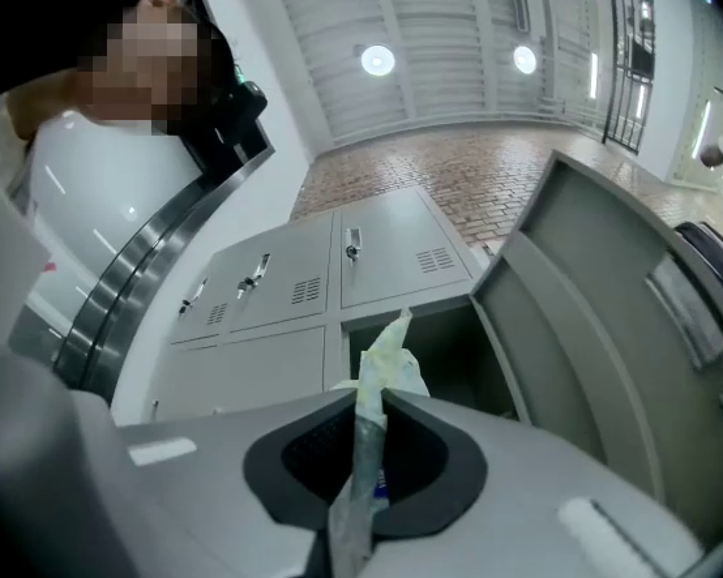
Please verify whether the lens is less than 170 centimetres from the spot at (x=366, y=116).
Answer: nope
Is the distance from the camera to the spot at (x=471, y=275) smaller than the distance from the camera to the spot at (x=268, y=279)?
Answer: yep
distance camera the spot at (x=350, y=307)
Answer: The spot at (x=350, y=307) lies at roughly 36.5 centimetres from the camera.
